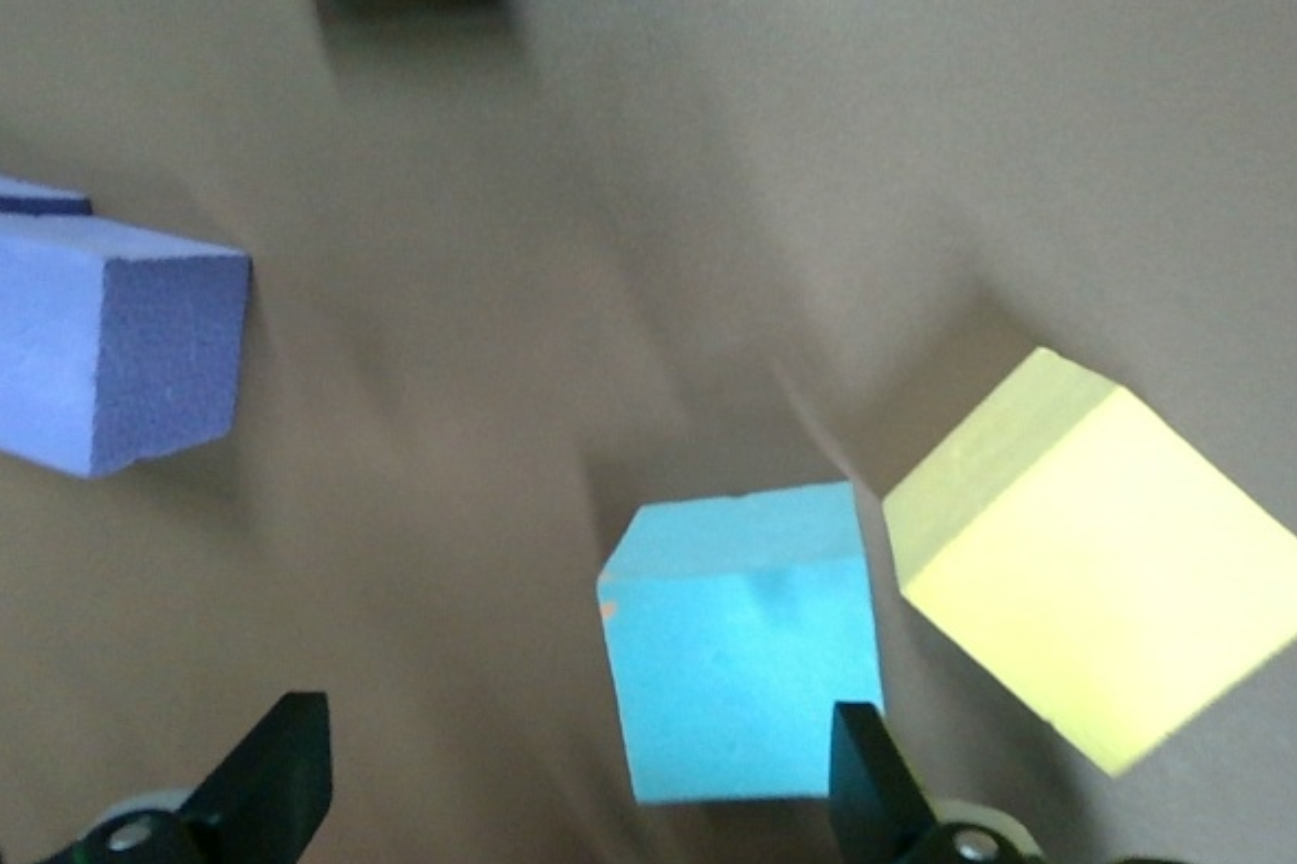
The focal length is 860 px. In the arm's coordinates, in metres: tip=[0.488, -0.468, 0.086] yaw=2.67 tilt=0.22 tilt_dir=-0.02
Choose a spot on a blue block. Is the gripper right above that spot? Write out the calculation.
Blue block: at (741, 638)
Where the gripper would land: (624, 655)
Error right in the image ≈ 0.028 m
Error up in the image ≈ 0.007 m
Image right, in the arm's axes = (cos(yaw), sin(yaw)) = (cos(2.67), sin(2.67)) = (-0.891, 0.454)
Image up, in the arm's axes = (-sin(yaw), cos(yaw)) = (-0.454, -0.891)
Move = error right · image right + error up · image up = 0.028 · (-0.891, 0.454) + 0.007 · (-0.454, -0.891) = (-0.028, 0.006) m
Goal = tip + move = (0.488, -0.468) + (-0.028, 0.006) = (0.460, -0.462) m
Distance to move = √((-0.028)² + 0.006²) = 0.029 m
Lined up (within 0.02 m)? 0.029 ≥ 0.02, so no
